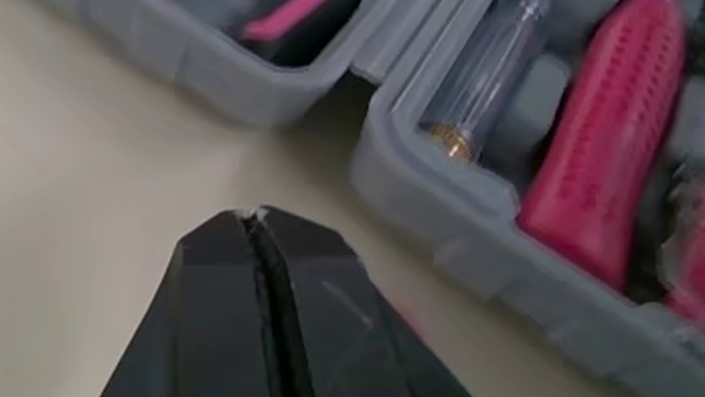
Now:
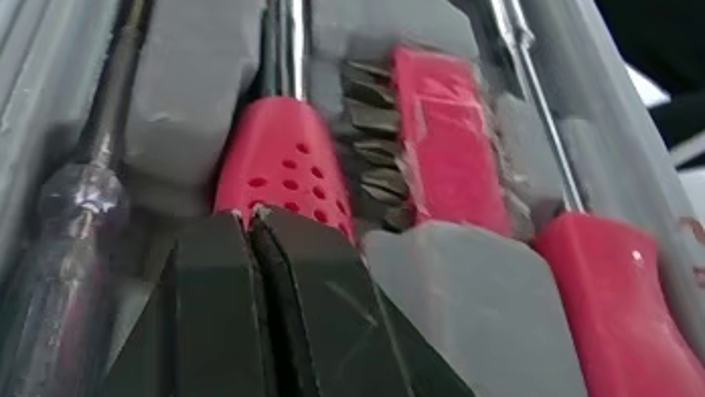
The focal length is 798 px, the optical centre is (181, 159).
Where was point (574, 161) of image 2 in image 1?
out of view
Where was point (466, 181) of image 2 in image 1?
out of view
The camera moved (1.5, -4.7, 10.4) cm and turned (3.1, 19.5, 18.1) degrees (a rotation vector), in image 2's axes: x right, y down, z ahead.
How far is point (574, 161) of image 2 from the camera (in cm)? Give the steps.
In image 1: out of view, so can't triangulate
Estimated depth ≈ 15.1 cm
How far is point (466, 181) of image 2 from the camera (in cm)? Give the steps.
In image 1: out of view, so can't triangulate
Estimated depth ≈ 13.2 cm
